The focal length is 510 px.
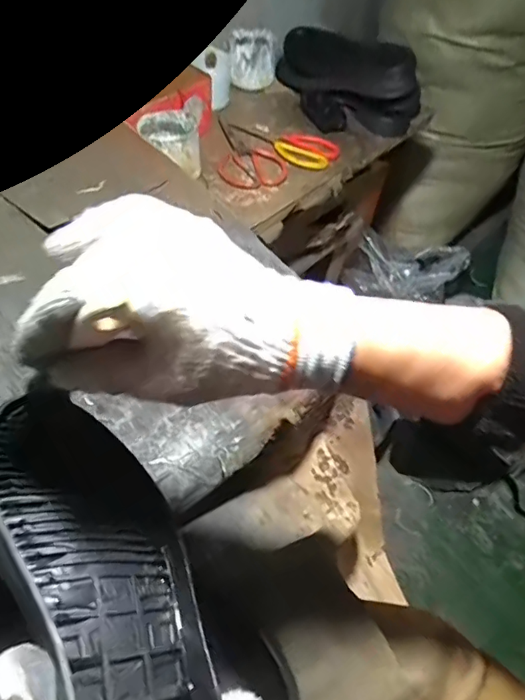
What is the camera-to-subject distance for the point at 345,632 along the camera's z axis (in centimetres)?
39.8

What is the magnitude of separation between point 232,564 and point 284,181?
1.957 ft

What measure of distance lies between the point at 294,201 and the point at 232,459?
466 mm

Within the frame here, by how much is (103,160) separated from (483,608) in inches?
37.22

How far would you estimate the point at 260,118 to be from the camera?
95.2cm

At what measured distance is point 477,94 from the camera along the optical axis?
1.237 meters

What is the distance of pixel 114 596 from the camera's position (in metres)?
0.248

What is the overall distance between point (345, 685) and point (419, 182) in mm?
1293

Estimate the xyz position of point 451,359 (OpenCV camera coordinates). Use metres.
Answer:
(0.098, 0.005, 0.267)

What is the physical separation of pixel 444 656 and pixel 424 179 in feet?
4.115

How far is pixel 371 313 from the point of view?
288 mm

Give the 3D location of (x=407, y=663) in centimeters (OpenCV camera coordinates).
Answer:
(11.3, 24.4, 40.0)

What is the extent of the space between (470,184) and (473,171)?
0.041m

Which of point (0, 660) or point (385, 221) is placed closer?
point (0, 660)

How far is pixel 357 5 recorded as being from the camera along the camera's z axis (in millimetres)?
1212

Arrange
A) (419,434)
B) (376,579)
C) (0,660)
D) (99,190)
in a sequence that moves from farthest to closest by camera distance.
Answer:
(99,190), (376,579), (419,434), (0,660)

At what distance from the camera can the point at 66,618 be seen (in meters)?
0.229

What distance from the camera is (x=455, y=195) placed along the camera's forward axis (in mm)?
1446

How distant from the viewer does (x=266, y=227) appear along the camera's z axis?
761mm

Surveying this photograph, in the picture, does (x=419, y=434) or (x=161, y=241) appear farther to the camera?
(x=419, y=434)

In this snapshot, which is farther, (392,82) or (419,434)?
(392,82)

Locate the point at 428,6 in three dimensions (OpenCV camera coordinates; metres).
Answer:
(0.367, -0.758, 1.134)

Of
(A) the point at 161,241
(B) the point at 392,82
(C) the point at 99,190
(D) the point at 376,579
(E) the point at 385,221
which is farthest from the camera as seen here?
(E) the point at 385,221
